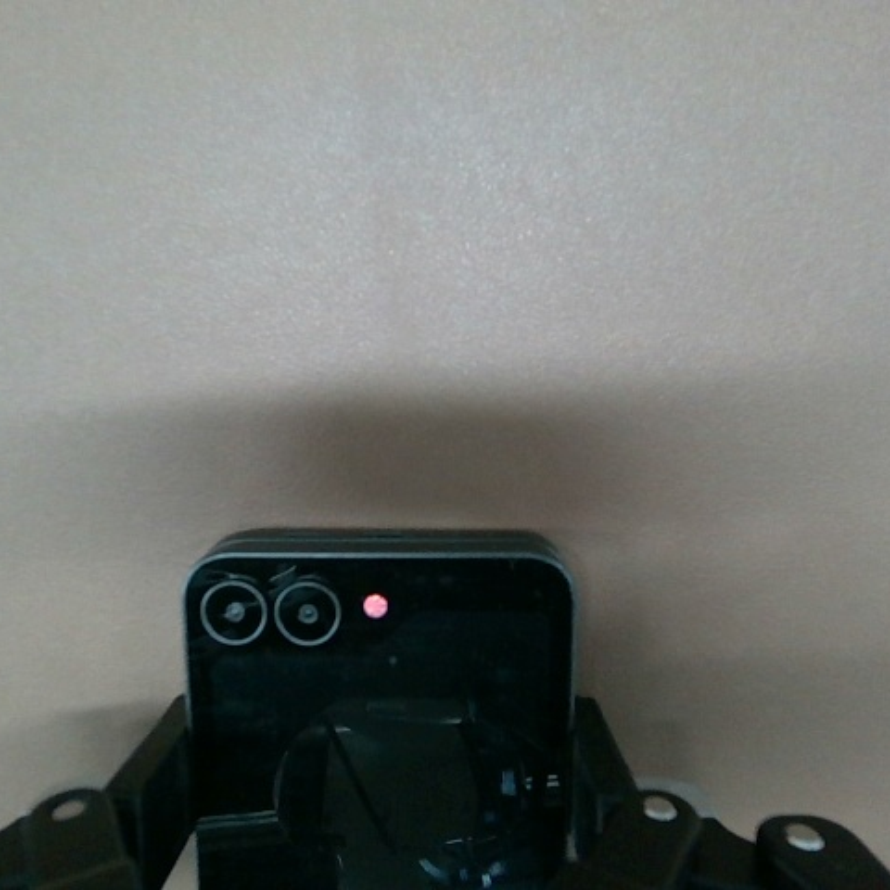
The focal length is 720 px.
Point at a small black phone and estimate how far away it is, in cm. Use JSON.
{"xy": [381, 696], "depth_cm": 13.1}
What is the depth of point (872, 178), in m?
0.129
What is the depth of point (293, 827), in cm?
13.3
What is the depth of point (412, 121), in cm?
12.9
